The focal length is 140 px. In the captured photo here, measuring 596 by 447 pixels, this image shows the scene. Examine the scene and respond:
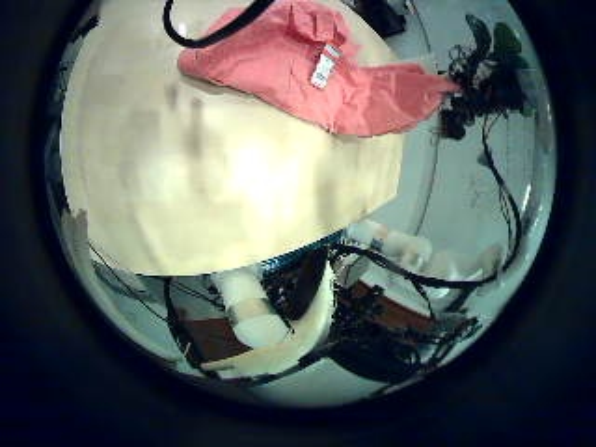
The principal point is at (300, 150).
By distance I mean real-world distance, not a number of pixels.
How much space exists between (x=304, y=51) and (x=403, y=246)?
584 millimetres

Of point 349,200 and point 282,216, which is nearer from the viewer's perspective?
point 282,216

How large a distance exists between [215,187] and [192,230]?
9.2 centimetres

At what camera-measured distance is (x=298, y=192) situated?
298mm

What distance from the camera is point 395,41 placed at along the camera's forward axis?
3.105 feet

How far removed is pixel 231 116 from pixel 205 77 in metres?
0.072

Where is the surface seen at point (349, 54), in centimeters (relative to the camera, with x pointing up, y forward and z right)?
(26.2, 32.5, 13.3)

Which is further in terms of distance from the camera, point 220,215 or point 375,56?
point 375,56

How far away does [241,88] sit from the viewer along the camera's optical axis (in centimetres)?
19.2

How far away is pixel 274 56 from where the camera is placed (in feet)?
0.679

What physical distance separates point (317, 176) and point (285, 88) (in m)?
0.201

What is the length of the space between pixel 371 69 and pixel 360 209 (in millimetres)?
453

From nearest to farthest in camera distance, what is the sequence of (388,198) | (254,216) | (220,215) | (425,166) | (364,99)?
1. (220,215)
2. (254,216)
3. (364,99)
4. (388,198)
5. (425,166)

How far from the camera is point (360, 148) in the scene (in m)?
0.408

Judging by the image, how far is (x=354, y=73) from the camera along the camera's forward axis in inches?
13.02

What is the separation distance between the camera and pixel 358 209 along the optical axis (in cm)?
45.2

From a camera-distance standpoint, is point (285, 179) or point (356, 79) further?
point (356, 79)

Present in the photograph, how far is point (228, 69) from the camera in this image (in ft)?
0.556

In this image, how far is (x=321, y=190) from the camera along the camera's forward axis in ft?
1.098

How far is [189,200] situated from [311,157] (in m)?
0.247

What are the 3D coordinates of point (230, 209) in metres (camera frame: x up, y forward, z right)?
(-0.102, 0.218, -0.122)

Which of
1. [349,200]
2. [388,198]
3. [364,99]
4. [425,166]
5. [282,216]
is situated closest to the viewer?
[282,216]

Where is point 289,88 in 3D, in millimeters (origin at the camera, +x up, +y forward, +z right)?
(110, 235, -19)
